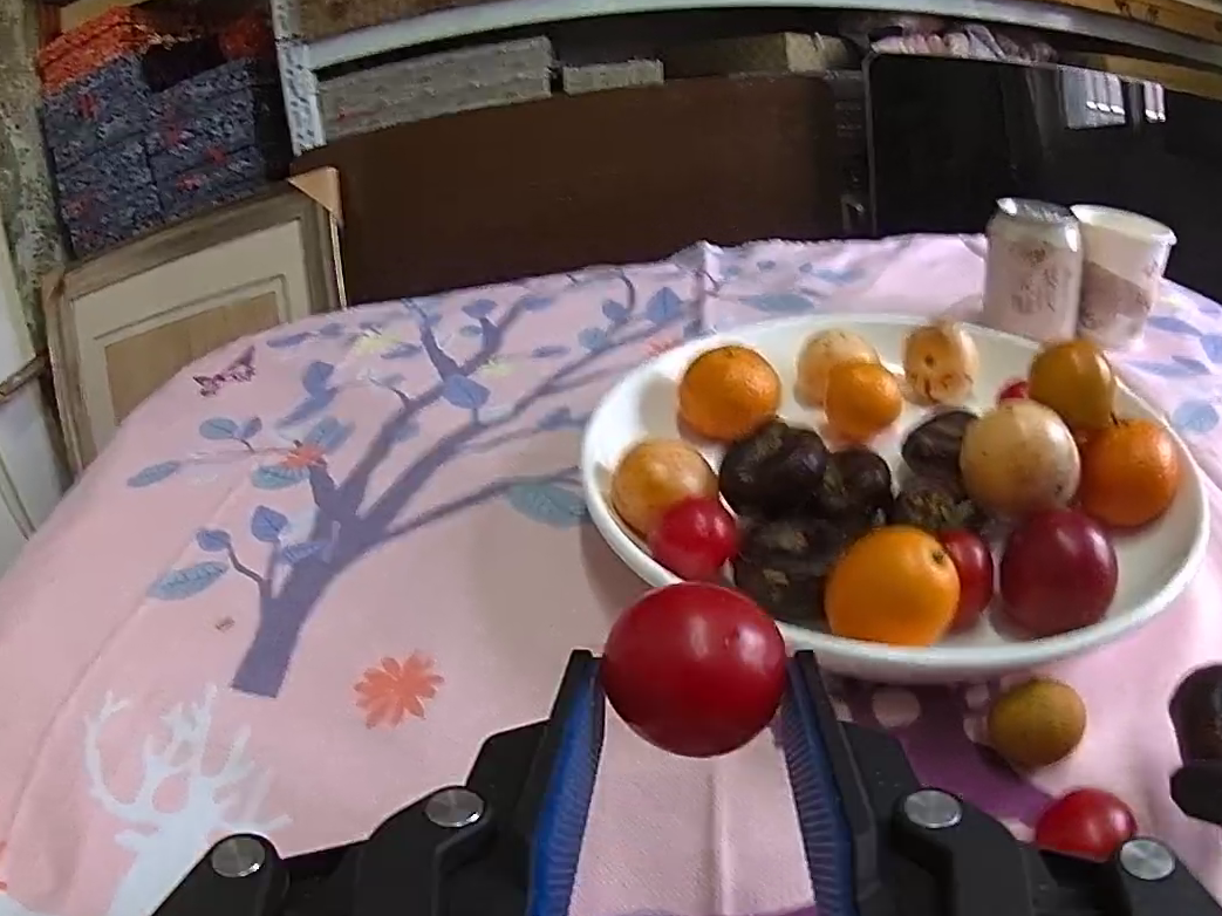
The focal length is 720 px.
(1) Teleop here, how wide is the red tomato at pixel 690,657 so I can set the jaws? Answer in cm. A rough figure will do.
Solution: Approx. 3 centimeters
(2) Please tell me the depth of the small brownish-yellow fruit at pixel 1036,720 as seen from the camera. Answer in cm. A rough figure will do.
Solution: Approx. 18 centimeters
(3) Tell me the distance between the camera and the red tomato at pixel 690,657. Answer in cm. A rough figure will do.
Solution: Approx. 11 centimeters
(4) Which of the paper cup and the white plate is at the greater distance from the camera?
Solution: The paper cup
